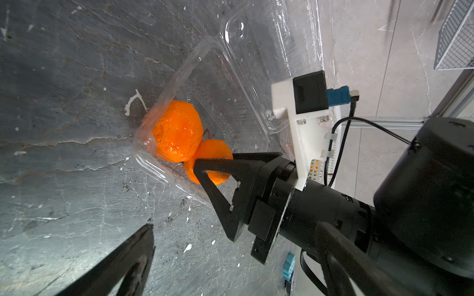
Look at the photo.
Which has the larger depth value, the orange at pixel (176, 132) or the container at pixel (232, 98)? The container
